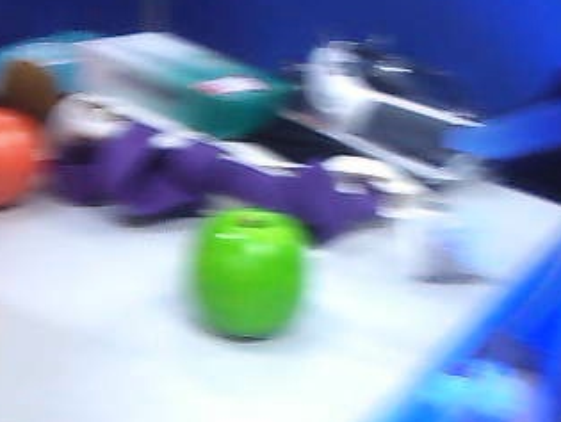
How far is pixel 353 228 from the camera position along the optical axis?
646 millimetres

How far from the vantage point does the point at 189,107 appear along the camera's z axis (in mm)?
647

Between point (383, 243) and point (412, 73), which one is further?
point (412, 73)

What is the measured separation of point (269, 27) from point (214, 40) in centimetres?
8.7

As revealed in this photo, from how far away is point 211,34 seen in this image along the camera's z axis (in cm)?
109.1

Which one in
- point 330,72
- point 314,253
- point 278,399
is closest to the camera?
point 278,399

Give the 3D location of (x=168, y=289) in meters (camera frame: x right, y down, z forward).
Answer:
(-0.075, 0.053, 0.539)

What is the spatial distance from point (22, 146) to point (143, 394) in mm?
271

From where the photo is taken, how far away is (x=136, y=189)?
62.2cm

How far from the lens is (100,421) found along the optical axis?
16.12 inches

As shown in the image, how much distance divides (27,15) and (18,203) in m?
0.346

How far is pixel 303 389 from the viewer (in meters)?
0.448

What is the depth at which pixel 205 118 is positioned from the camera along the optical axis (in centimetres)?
64.3

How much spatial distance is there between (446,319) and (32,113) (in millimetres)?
387

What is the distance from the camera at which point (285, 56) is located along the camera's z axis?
104.7cm

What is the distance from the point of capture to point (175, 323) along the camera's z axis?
0.501 meters

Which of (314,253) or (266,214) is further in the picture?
(314,253)

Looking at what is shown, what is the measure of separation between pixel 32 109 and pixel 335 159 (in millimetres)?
258

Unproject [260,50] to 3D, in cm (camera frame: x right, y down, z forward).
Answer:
(-2.5, -20.7, 106.3)

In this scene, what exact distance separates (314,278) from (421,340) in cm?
9.7

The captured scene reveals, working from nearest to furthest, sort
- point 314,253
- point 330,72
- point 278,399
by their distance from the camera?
point 278,399, point 314,253, point 330,72

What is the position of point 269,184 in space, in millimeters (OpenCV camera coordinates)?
(-8, -20, 620)

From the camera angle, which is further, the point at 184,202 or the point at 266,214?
the point at 184,202
